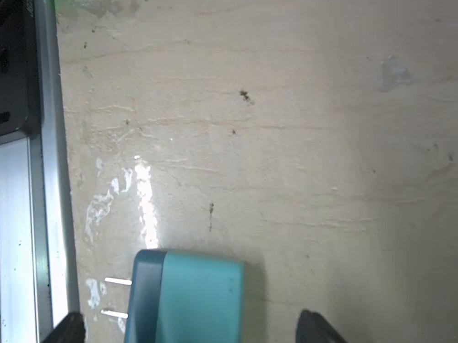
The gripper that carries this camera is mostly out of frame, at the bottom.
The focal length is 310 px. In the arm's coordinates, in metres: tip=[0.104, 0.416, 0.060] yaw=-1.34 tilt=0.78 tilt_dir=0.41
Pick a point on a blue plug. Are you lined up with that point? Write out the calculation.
Blue plug: at (186, 313)
Where the gripper would land if lowered vertically: (205, 318)
Offset right in the picture ~ -0.008 m
Offset up in the picture ~ 0.002 m
Picture right, in the arm's axes = (cos(yaw), sin(yaw)) = (cos(-1.34), sin(-1.34)) = (0.229, -0.973)
Picture up, in the arm's axes = (-sin(yaw), cos(yaw)) = (0.973, 0.229)
Move = offset right * picture right + offset up * picture up = -0.008 * (0.229, -0.973) + 0.002 * (0.973, 0.229) = (0.000, 0.008) m
New position = tip + move = (0.104, 0.416) + (0.000, 0.008) = (0.104, 0.424) m
Length of the move = sqrt(0.000**2 + 0.008**2) = 0.008 m
Lined up (within 0.02 m)? 0.008 < 0.02, so yes
